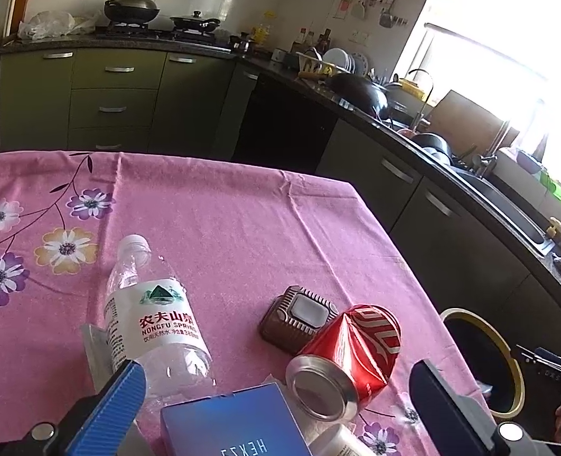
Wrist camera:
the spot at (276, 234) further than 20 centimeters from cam Yep
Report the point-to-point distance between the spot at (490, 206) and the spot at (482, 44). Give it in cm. 101.9 centimeters
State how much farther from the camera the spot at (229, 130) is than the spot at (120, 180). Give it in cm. 133.2 centimeters
